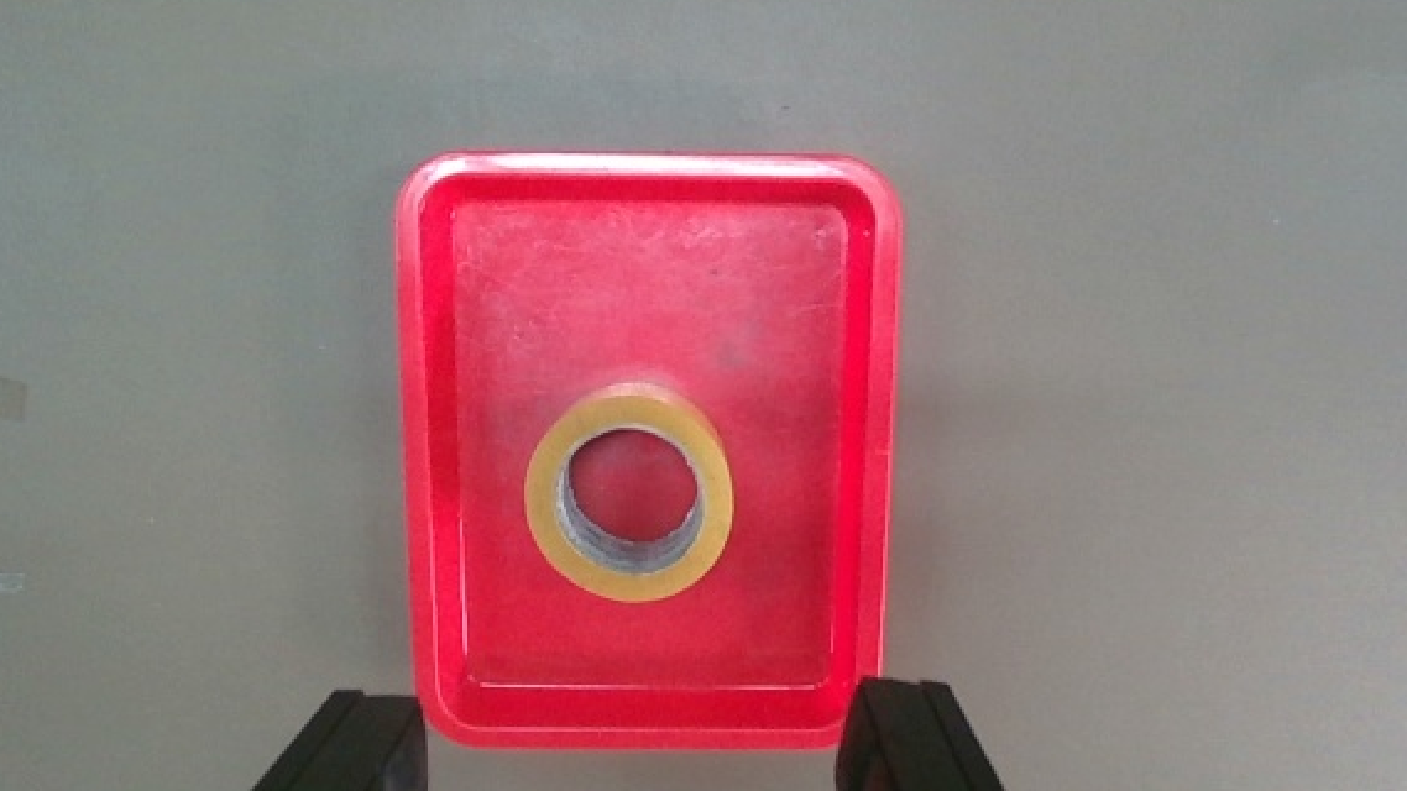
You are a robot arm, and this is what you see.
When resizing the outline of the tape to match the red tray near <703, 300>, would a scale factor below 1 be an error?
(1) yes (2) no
(1)
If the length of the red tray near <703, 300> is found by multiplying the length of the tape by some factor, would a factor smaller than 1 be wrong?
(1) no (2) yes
(2)
